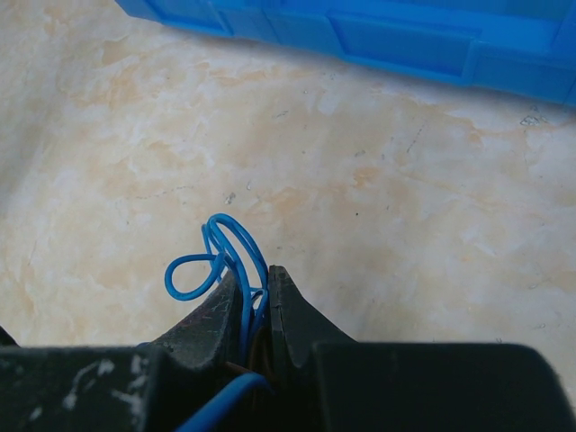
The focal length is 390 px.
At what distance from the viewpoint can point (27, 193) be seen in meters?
0.325

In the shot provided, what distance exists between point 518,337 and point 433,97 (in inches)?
5.18

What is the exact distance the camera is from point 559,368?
16.7cm

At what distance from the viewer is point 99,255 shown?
0.276 m

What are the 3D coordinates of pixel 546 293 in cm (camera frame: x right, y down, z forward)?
(11.5, 3.5, 17.6)

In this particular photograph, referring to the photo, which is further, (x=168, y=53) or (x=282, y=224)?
(x=168, y=53)

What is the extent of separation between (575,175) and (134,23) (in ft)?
1.140

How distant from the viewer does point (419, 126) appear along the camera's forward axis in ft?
0.723

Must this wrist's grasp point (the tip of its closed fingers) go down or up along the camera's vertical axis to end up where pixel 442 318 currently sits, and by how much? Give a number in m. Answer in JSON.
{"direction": "down", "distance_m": 0.027}

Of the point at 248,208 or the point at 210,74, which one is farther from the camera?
the point at 210,74

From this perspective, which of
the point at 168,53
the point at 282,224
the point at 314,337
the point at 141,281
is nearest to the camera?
the point at 314,337

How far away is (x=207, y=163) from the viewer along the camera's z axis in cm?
26.5

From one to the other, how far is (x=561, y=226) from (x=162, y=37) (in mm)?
311

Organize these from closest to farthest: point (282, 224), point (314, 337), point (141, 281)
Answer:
1. point (314, 337)
2. point (282, 224)
3. point (141, 281)

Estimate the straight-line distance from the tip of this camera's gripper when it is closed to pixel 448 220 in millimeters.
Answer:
107

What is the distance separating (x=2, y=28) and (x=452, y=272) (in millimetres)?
525

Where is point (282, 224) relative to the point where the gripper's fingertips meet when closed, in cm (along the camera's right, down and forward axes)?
(0.6, -1.6, 8.3)

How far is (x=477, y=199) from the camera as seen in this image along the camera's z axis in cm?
19.9

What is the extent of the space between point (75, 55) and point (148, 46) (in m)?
0.092

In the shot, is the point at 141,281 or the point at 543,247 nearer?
the point at 543,247

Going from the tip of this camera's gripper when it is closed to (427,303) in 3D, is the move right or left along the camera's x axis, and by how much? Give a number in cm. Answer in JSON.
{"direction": "right", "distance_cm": 7.8}

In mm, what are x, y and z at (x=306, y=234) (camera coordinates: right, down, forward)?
(10, 11, 225)

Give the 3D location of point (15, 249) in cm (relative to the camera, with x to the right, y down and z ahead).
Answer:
(-22.5, 2.8, 31.0)

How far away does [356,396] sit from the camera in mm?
31

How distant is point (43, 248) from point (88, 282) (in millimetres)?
61

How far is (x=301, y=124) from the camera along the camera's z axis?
24.8 cm

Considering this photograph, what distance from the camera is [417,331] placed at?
19.0cm
